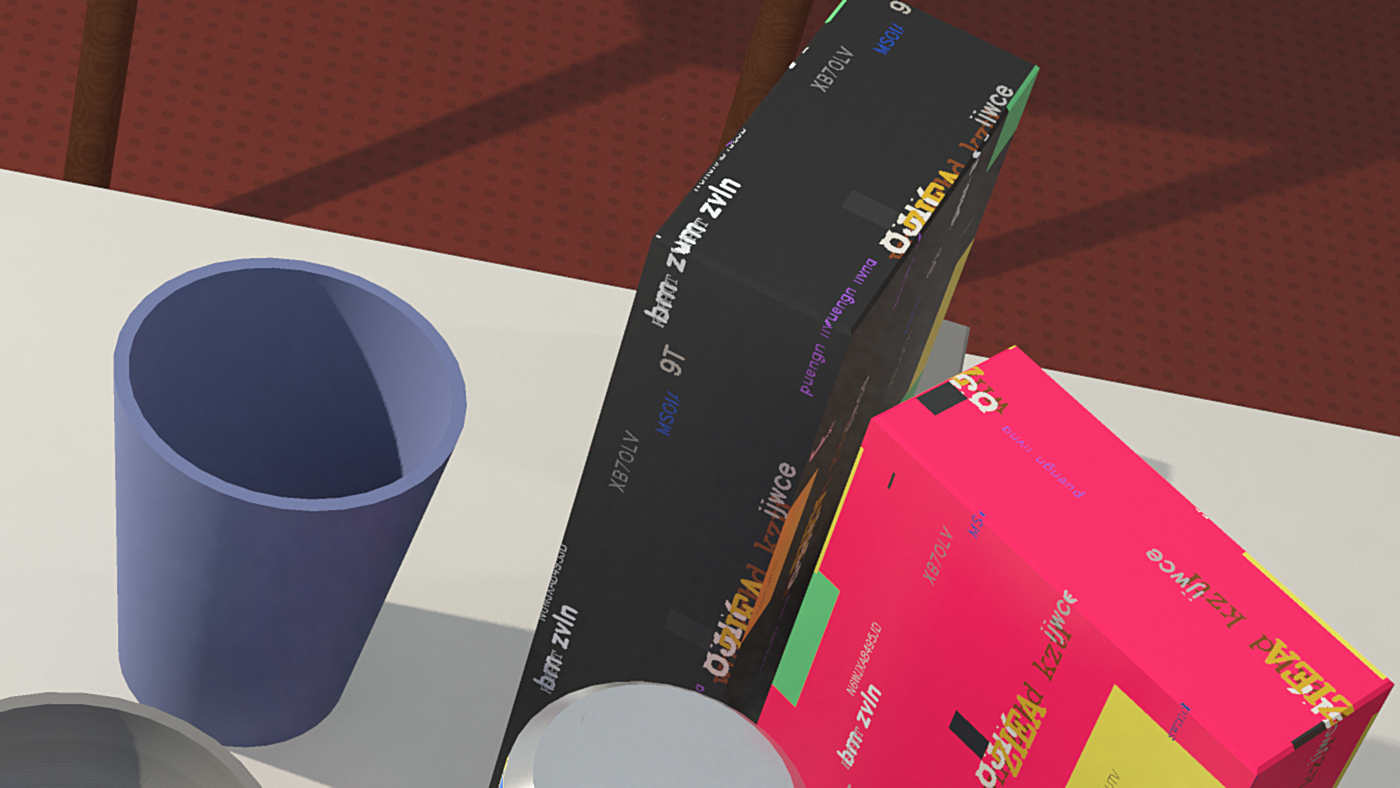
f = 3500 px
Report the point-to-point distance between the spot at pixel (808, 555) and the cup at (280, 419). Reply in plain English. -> About 0.4 feet, straight-line.
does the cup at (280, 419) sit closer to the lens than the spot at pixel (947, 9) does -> Yes.
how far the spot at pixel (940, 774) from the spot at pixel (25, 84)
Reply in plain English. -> It comes to 5.7 feet.
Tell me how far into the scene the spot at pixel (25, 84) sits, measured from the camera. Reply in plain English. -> The spot at pixel (25, 84) sits about 7.4 feet away.
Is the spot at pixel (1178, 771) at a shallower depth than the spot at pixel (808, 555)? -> Yes.
